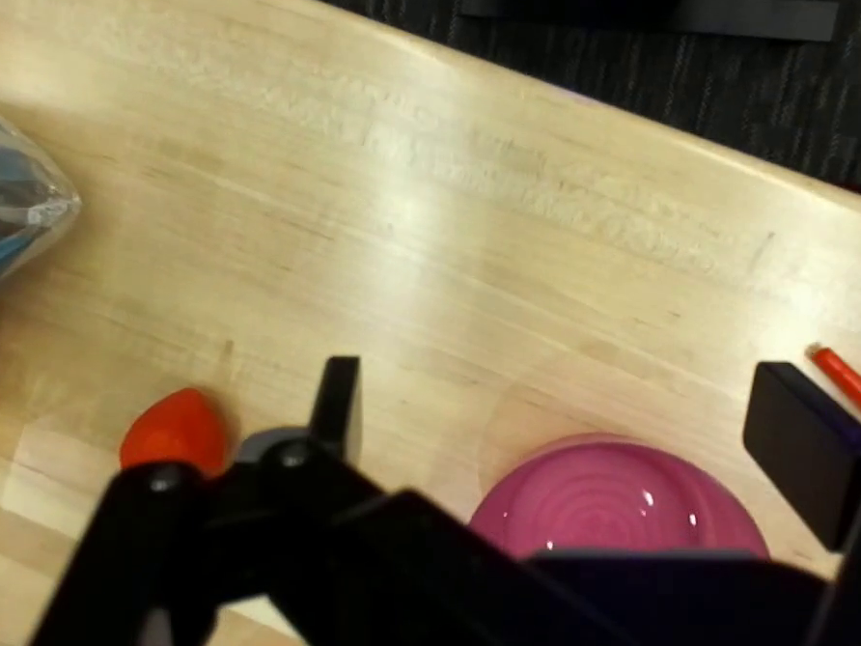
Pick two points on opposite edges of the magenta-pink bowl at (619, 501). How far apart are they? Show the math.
Physical size ≈ 10.7 cm
Edge pixels: (483, 499), (736, 498)
Size in pixels = √((736 − 483)² + (499 − 498)²) = 253 px
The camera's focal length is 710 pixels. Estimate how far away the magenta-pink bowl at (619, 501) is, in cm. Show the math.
Distance = focal length × physical size ÷ size in pixels = 710 × 10.7 ÷ 253 = 30.0 cm
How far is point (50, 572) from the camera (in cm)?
37.4
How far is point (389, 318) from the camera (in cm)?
32.4
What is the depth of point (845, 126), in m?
1.12
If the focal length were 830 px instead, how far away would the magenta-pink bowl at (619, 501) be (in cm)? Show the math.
Distance = focal length × physical size ÷ size in pixels = 830 × 10.7 ÷ 253 = 35.1 cm
